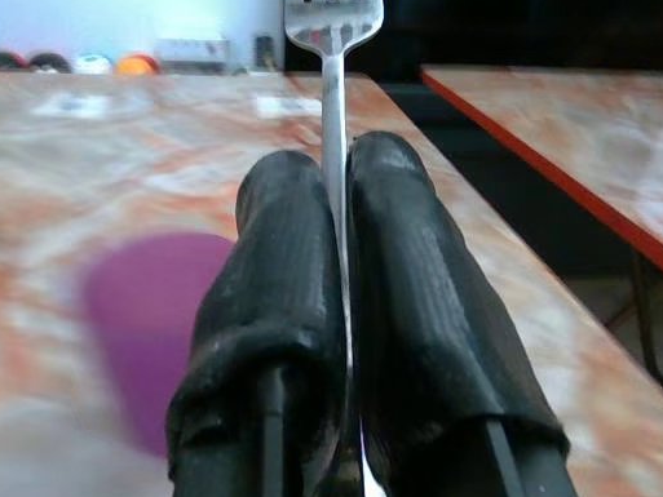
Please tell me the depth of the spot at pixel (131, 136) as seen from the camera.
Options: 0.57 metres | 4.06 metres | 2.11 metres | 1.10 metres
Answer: 0.57 metres
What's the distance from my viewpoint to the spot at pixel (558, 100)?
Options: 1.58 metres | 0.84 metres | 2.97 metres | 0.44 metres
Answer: 0.84 metres
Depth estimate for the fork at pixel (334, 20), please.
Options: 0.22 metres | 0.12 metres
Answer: 0.12 metres
